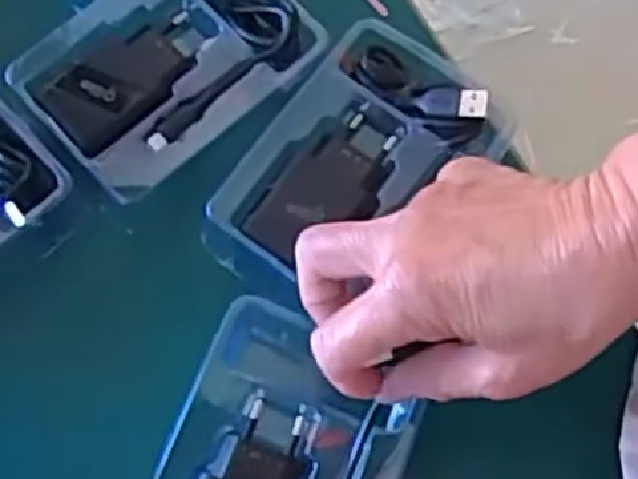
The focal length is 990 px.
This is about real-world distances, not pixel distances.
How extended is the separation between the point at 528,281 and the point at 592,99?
1.072 metres

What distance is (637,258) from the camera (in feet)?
1.023

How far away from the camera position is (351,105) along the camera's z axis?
444 millimetres

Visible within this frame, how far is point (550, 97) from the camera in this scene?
52.20 inches

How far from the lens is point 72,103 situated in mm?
426

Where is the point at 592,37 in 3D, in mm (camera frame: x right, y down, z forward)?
(366, -269, 1343)

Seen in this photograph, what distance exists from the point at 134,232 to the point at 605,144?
0.984 m

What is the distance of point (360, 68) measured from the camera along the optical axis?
45.1 centimetres

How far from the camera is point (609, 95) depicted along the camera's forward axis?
4.368ft

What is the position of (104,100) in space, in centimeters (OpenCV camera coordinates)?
(-9.3, -6.0, 42.8)

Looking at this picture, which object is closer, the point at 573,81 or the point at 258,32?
the point at 258,32

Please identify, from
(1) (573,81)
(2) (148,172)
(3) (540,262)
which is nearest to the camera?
(3) (540,262)

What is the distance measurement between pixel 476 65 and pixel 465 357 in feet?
3.401

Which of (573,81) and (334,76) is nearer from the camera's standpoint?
(334,76)

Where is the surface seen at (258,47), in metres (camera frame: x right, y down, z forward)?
(-0.027, -0.086, 0.447)

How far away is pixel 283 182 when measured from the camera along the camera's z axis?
0.420 m

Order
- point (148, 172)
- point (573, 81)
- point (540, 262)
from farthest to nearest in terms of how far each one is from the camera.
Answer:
1. point (573, 81)
2. point (148, 172)
3. point (540, 262)

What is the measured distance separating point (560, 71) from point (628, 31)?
10.6 centimetres

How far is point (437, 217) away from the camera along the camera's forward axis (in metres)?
0.338

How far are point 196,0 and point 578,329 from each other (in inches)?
9.34

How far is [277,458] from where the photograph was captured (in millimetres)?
385

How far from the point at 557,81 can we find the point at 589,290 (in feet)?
3.521
